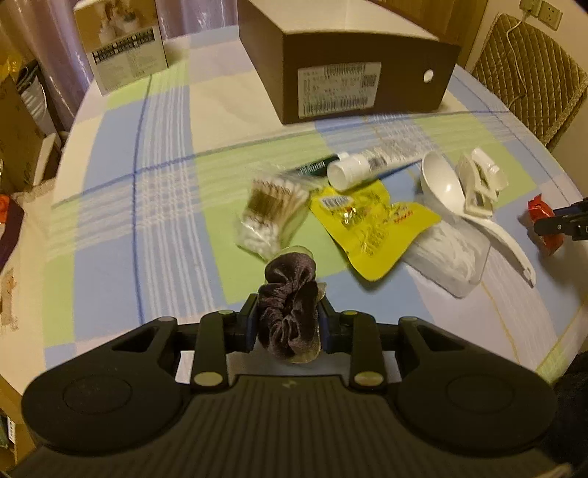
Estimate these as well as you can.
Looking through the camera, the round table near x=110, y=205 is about 24cm away.
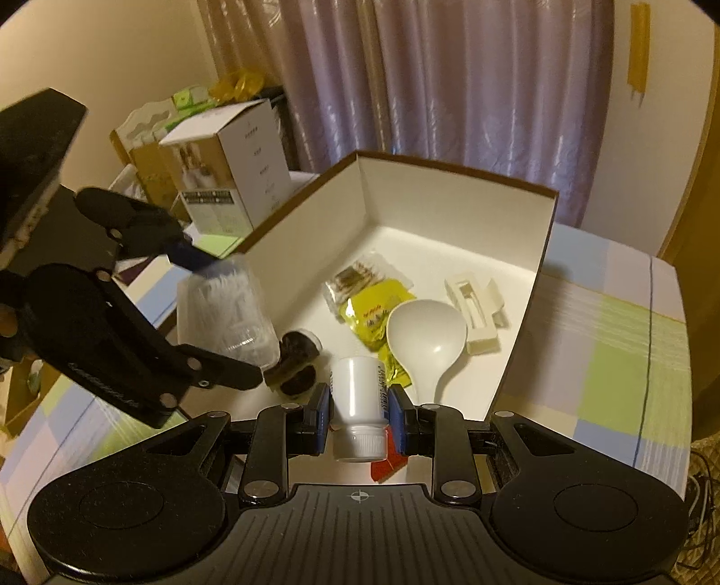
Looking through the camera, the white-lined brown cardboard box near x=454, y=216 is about 37cm away.
